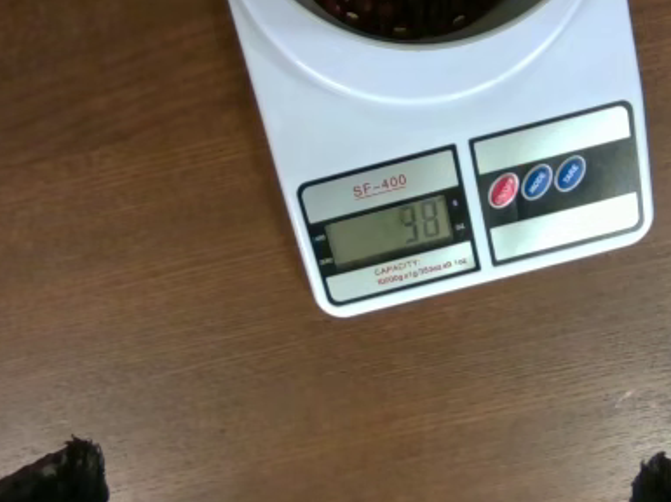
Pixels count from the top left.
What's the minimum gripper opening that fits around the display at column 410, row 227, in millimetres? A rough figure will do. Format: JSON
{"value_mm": 19}
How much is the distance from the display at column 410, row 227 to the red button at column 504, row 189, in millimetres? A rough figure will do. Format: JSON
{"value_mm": 43}
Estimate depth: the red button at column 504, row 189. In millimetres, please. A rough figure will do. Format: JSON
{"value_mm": 239}
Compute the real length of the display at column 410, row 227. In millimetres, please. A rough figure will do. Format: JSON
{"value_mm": 51}
